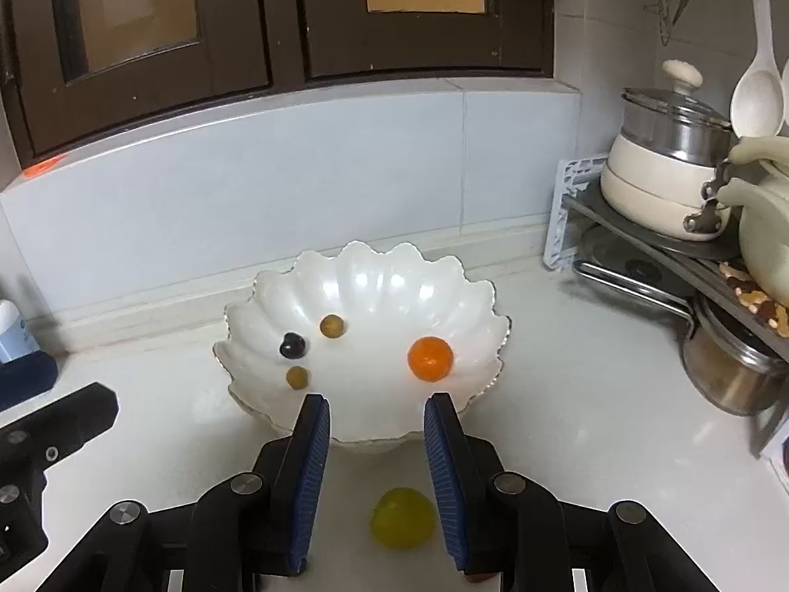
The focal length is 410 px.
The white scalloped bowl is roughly 0.27 m across.
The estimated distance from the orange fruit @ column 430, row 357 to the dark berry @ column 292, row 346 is 0.15 m.
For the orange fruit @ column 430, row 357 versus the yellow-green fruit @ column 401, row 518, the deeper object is the orange fruit.
